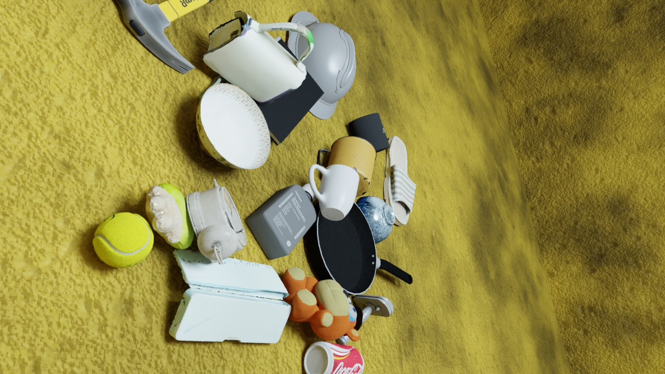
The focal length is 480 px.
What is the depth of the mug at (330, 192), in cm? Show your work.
Endpoints: (334, 164), (334, 221)
True size ~ 10.5 cm
Size in the image = 221 - 164 = 57 px
Distance = focal length * true size / size in the image = 480 * 10.5 / 57 = 88.4 cm
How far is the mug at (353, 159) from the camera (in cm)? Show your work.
Endpoints: (319, 149), (368, 191)
True size ~ 13.6 cm
Size in the image = sqrt((368 - 319)**2 + (191 - 149)**2) = 65 px
Distance = focal length * true size / size in the image = 480 * 13.6 / 65 = 100.4 cm
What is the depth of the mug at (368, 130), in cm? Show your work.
Endpoints: (365, 115), (378, 152)
True size ~ 9.6 cm
Size in the image = sqrt((378 - 365)**2 + (152 - 115)**2) = 39 px
Distance = focal length * true size / size in the image = 480 * 9.6 / 39 = 118.2 cm
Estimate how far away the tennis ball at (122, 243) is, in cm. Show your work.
Endpoints: (92, 241), (153, 241)
True size ~ 7.3 cm
Size in the image = 153 - 92 = 61 px
Distance = focal length * true size / size in the image = 480 * 7.3 / 61 = 57.4 cm
